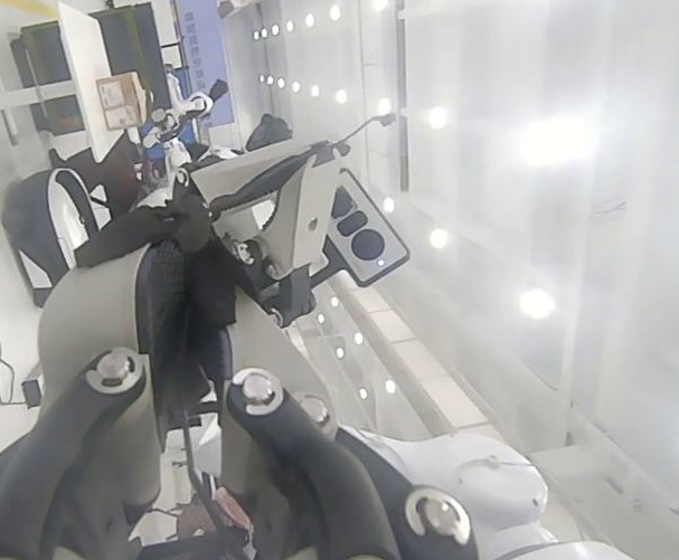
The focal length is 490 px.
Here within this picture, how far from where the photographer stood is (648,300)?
415.5cm

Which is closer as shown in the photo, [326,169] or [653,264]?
[326,169]

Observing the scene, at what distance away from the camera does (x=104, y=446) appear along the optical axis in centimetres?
7.7

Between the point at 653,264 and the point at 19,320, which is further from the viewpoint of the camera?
the point at 653,264

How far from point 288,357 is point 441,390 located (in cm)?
592.2

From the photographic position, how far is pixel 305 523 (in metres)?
0.078

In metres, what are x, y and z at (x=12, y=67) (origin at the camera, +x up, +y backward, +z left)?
(1.211, -2.391, 1.838)

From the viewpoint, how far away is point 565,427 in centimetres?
497.3

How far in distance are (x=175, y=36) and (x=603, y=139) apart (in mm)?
4201

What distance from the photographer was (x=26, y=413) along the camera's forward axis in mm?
1911

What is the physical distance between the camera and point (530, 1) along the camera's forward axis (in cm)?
440.4

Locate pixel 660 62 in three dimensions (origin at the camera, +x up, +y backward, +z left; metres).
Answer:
(1.367, -3.749, -1.860)

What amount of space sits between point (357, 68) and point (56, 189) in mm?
5213

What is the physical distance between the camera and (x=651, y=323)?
13.666 feet

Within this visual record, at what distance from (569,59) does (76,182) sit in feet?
12.094

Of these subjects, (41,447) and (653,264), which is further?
(653,264)

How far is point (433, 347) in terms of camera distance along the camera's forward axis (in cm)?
628.3
